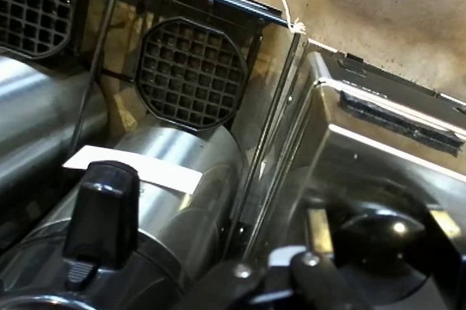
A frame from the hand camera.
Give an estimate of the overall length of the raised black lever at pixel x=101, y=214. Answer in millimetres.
It's about 67 millimetres long.
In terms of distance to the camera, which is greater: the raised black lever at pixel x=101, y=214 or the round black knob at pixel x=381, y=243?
Farther: the raised black lever
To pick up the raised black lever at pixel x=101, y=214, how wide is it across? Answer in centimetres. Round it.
My estimate is 4 centimetres.
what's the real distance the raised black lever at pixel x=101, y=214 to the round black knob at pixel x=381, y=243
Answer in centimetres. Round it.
approx 17 centimetres
